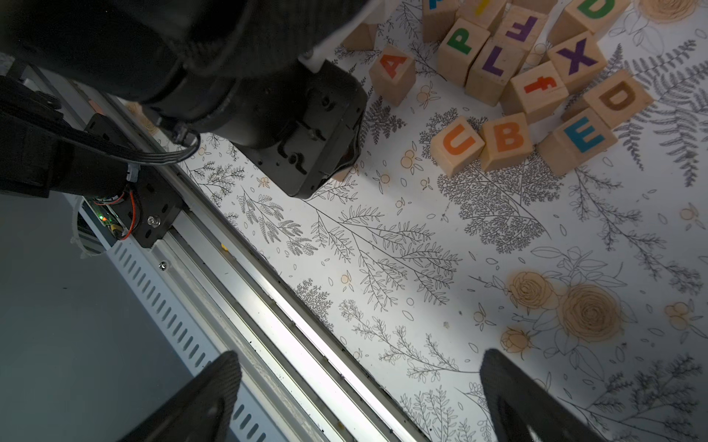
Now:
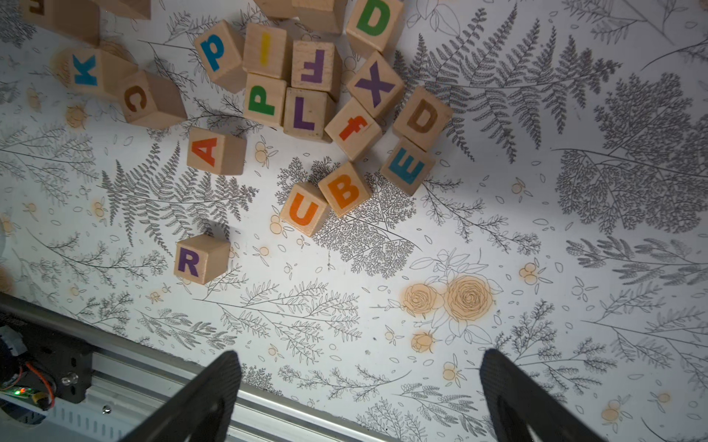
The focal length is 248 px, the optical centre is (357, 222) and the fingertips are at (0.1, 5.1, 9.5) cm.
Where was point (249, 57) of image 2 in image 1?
[466, 6]
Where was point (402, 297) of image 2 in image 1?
[510, 280]
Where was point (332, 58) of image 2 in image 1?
[541, 26]
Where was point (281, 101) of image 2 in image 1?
[480, 45]
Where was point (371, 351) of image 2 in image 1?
[451, 326]
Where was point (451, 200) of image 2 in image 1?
[604, 200]
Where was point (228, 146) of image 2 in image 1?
[410, 70]
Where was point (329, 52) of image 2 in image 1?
[541, 21]
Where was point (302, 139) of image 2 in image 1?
[469, 95]
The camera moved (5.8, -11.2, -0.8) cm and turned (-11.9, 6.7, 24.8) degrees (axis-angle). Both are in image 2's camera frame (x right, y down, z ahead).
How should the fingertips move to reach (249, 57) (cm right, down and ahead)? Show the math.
Match in image 1: (466, 6)
Lens distortion: small
With the camera's turn undone = (466, 6) rotated by (11.9, -6.7, -24.8) degrees = (323, -127)
Parallax in y = -127 - 57 = -184 px
Pixels from centre = -127 - 222 = -349 px
Depth = (focal length × move down - pixels from centre × move ahead) / parallax = (248 × (-11.2) - (-349) × (-0.8)) / (-184) = (-2777.6 - 279.2) / (-184) = -3056.8 / (-184) = 16.6 cm
Right of the camera ≈ -7.3 cm
Down from the camera ≈ -10.3 cm
Offset = (right, down, depth) - fingertips = (-7.3, -10.3, 16.6) - (0.1, 5.1, 9.5) = (-7.4, -15.4, 7.1) cm
Would the fingertips close on that exact spot? no
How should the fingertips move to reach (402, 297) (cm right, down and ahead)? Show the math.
Match in image 1: (510, 280)
Lens distortion: small
With the camera's turn undone = (510, 280) rotated by (11.9, -6.7, -24.8) degrees = (472, 168)
Parallax in y = 168 - 297 = -129 px
Pixels from centre = 168 - 222 = -54 px
Depth = (focal length × move down - pixels from centre × move ahead) / parallax = (248 × (-11.2) - (-54) × (-0.8)) / (-129) = (-2777.6 - 43.2) / (-129) = -2820.8 / (-129) = 21.9 cm
Right of the camera ≈ 4.0 cm
Down from the camera ≈ 6.2 cm
Offset = (right, down, depth) - fingertips = (4.0, 6.2, 21.9) - (0.1, 5.1, 9.5) = (3.9, 1.1, 12.4) cm
Would the fingertips close on that exact spot? no
